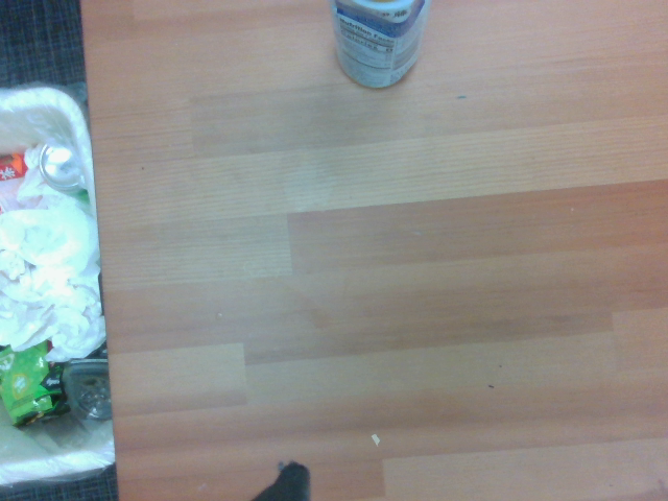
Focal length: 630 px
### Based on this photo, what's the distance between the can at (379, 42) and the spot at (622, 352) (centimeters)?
26.7 cm

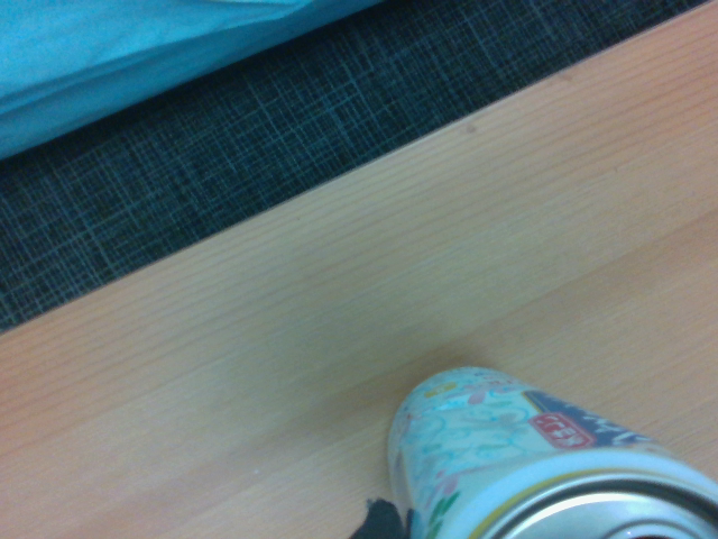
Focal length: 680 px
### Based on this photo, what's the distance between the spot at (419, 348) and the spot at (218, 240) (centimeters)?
6.9 cm

